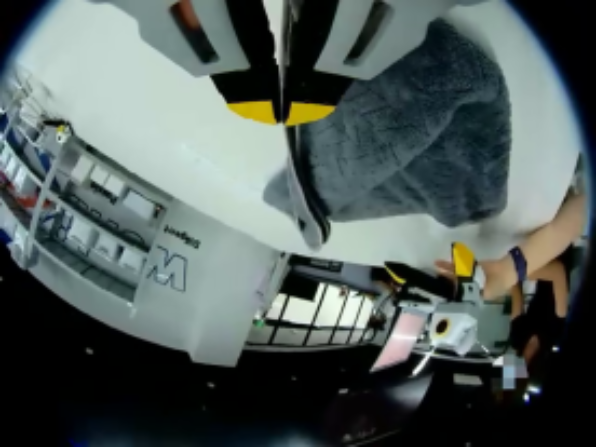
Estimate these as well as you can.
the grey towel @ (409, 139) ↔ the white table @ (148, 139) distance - 0.46 metres
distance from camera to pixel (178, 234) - 2.24 metres
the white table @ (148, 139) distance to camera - 0.33 metres
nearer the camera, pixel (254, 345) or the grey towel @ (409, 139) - The grey towel @ (409, 139)
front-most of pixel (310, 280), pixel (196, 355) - Pixel (196, 355)
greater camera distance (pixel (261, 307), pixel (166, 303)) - Pixel (261, 307)
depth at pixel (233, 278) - 2.52 metres
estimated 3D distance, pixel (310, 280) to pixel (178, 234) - 2.70 metres
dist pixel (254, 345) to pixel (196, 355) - 1.44 metres
